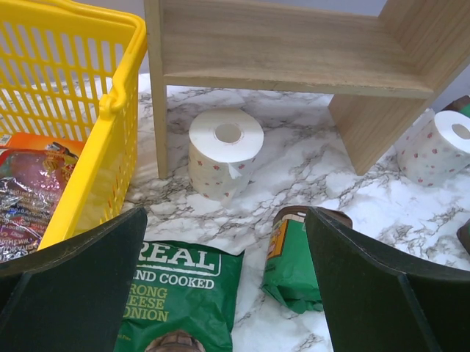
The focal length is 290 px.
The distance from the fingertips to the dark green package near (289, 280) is 23 cm.
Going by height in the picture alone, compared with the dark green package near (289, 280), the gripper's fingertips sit higher.
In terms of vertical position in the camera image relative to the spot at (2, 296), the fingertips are further up.
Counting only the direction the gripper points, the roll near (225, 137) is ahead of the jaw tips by 25 cm.
